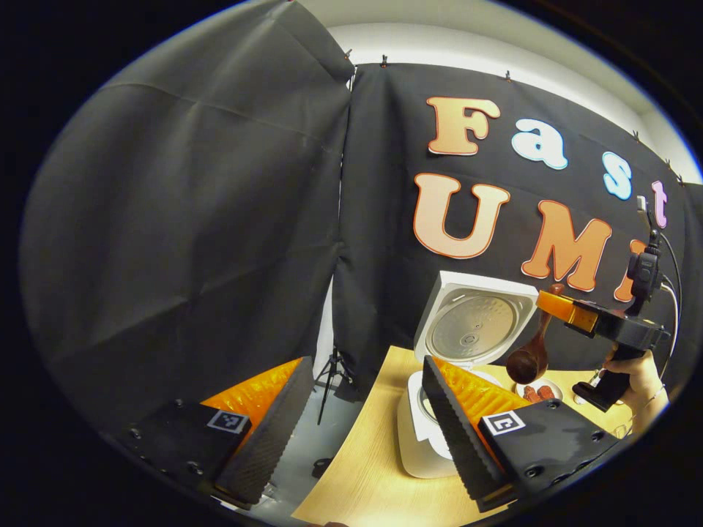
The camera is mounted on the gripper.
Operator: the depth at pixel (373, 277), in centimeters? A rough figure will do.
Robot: roughly 94cm
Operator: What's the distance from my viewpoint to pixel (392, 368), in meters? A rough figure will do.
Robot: roughly 0.68m
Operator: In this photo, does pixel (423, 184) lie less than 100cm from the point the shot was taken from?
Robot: yes
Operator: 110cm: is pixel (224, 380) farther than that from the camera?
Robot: no
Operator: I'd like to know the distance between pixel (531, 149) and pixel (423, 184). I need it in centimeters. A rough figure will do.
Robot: roughly 45cm
